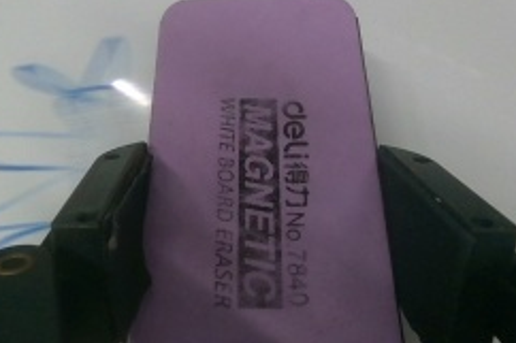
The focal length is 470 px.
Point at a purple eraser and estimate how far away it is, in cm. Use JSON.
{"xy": [267, 329], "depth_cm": 7.6}
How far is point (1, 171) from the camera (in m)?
0.135
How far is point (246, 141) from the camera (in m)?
0.089
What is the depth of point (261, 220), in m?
0.083
